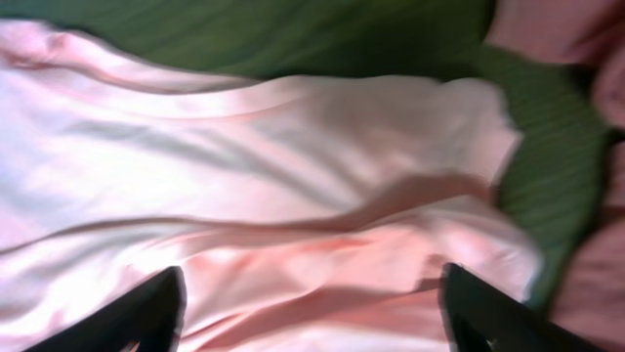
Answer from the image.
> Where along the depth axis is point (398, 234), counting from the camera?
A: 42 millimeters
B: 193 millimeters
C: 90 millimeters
B: 193 millimeters
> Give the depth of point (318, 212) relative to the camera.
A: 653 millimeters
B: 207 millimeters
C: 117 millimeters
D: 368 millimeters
B: 207 millimeters
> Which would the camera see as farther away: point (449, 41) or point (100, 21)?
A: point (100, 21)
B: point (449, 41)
A: point (100, 21)
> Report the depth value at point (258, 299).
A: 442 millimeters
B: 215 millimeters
B: 215 millimeters
